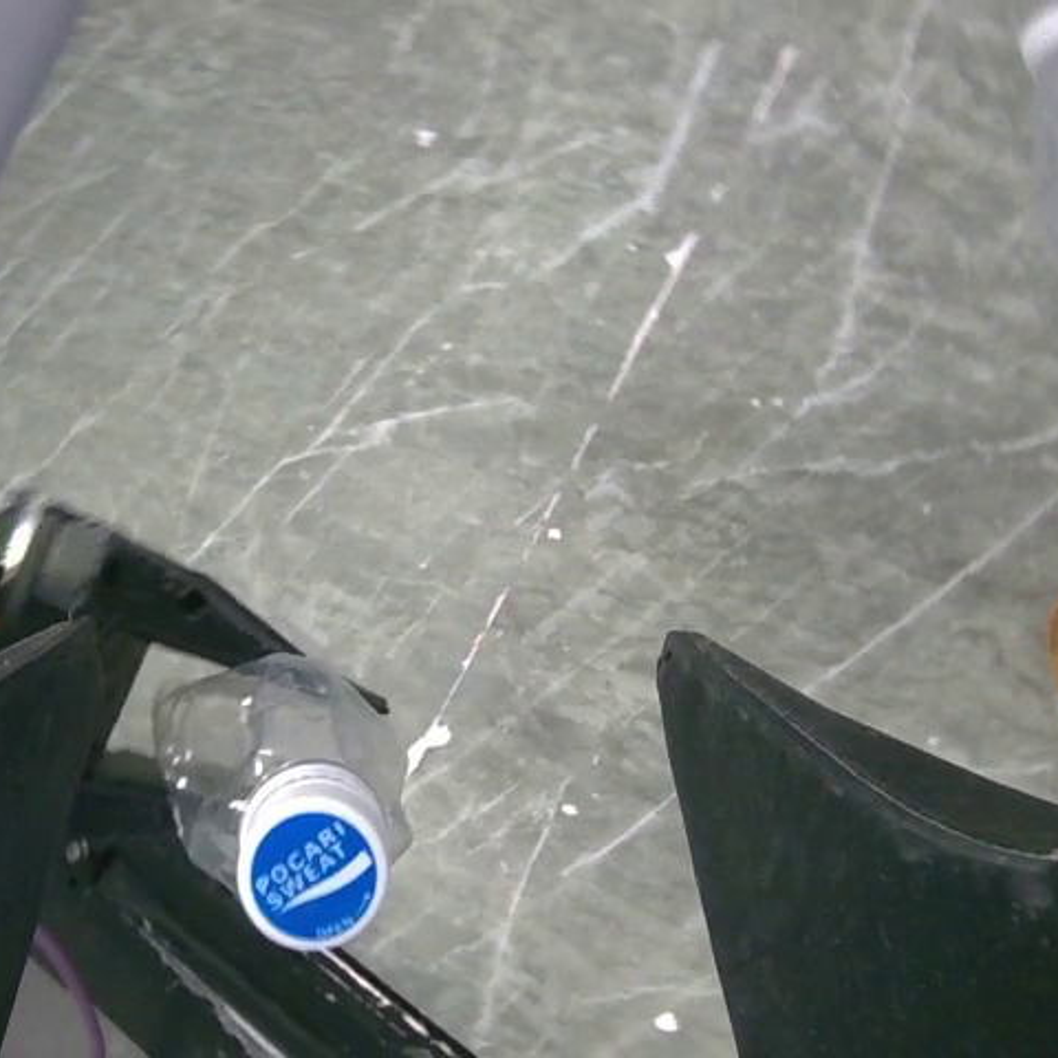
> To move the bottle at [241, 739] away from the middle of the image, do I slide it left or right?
Left.
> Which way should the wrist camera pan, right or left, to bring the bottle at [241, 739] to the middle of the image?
Left.
